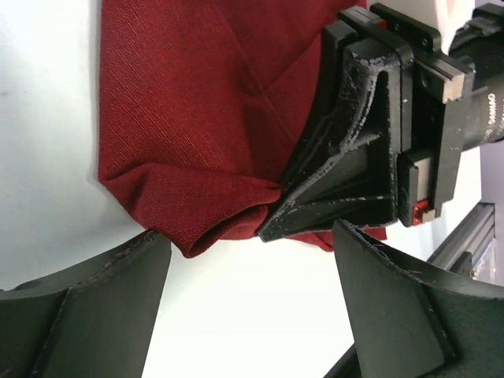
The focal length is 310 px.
Looking down from my wrist, is the cloth at <209, 82> off to my left? True or false? True
How far ahead of the fingertips, in the direction they point, is the cloth at <209, 82> in centimetres? Just the number. 7.7
